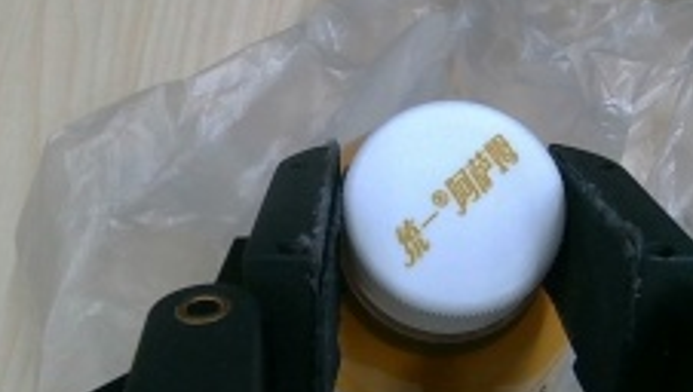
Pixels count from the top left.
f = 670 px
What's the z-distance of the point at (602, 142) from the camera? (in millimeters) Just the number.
219
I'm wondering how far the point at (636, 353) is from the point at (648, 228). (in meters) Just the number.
0.014
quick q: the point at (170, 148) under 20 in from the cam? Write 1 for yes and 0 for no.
1
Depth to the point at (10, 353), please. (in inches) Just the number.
9.9
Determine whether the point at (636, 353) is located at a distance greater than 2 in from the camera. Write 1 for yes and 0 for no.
1
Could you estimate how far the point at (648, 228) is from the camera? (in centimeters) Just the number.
7.5
